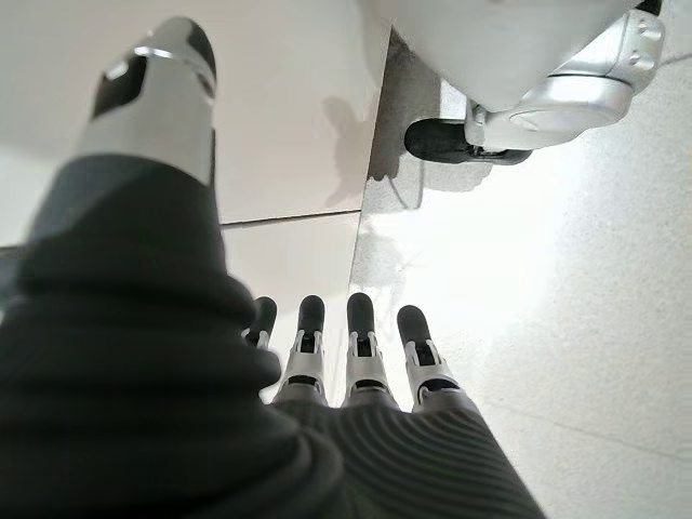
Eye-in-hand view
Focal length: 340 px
- Compare the depth of pixel 551,220 and pixel 311,22; which is closer to the camera? Answer in a sentence.
- In this photo, of pixel 551,220 and pixel 311,22, the one closer to the camera is pixel 311,22.
- So how far away from us is pixel 340,284 in this picture in metres? Answer in a sentence.
- The scene depth at pixel 340,284 is 0.512 meters.
- Pick the farther one: pixel 342,193 or pixel 575,172. Answer in a sentence.
- Of pixel 342,193 and pixel 575,172, the more remote from the camera is pixel 575,172.
